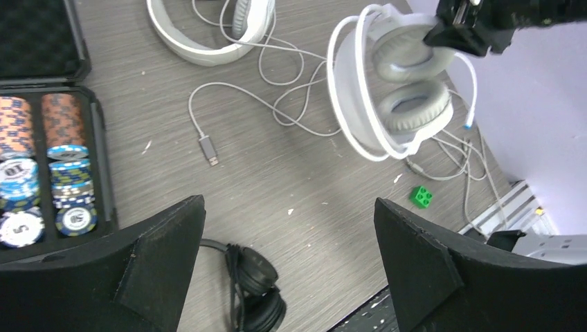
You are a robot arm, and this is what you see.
Q1. If the camera had to face the white padded headset @ (396, 122) squarely, which way would it rotate, left or right?
A1. Right.

Q2. Suppose a tracker confused the two and placed the white padded headset @ (396, 122) at the black headphones @ (257, 315)'s location. In the image, is its error toward the left or right?
A2. Left.

Q3. To place a caption next to the black headphones @ (257, 315) inside the gap between the black headphones @ (257, 315) and the gripper, should it sit to the left or right of the black headphones @ (257, 315)?
A3. Right.

